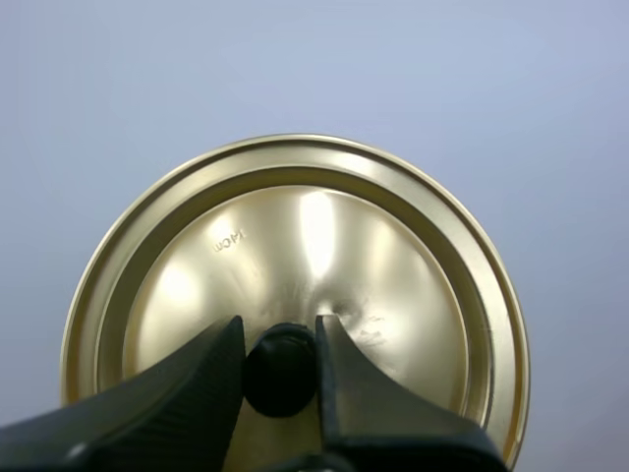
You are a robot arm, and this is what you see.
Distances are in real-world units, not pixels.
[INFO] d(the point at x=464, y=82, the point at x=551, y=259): 17 cm.
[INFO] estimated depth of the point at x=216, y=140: 31 cm.
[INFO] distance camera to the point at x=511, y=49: 32 cm.
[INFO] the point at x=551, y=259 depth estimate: 33 cm.
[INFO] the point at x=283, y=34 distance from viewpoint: 32 cm.
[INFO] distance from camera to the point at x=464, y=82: 32 cm.
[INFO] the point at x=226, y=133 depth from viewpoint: 31 cm.
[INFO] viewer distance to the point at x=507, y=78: 32 cm.
